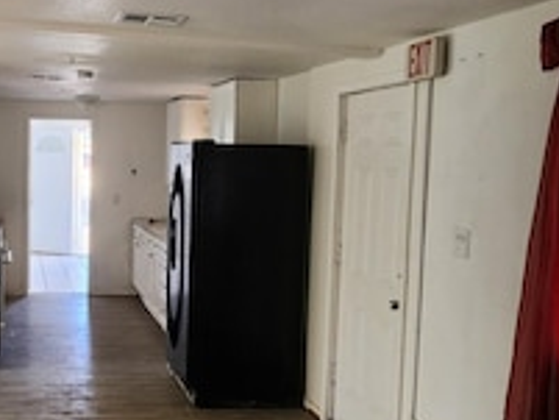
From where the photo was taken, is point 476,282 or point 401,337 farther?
point 401,337

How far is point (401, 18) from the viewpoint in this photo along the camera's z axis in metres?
3.41

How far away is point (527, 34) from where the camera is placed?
3.14 m

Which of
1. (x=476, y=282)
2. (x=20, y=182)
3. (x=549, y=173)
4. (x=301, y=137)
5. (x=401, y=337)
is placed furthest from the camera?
(x=20, y=182)

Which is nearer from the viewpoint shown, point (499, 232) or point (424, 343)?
point (499, 232)

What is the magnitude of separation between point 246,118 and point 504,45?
8.45 feet

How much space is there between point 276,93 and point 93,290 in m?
3.76

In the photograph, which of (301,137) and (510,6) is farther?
(301,137)

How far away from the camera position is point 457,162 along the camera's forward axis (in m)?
3.56

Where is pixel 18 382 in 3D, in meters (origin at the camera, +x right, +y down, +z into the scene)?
(-1.75, 1.17, 4.91)

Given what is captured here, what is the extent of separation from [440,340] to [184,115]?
4.70 metres

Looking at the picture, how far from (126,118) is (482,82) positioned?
5.64 meters

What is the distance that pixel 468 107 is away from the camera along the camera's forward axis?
3.49m

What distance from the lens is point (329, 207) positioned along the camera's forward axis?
485 centimetres

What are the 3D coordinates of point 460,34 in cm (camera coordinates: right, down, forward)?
(72, -74, 359)

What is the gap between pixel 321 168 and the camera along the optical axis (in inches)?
197

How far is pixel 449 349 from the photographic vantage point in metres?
3.61

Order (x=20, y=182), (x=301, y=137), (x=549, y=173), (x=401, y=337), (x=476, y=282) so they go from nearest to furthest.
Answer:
(x=549, y=173) < (x=476, y=282) < (x=401, y=337) < (x=301, y=137) < (x=20, y=182)

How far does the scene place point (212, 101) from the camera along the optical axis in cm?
627

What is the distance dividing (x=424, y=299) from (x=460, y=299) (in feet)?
1.07

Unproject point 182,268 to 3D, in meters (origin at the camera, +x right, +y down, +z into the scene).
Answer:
(-0.65, 0.39, 5.06)

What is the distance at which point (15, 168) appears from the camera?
7979 millimetres

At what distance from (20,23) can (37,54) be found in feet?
3.80
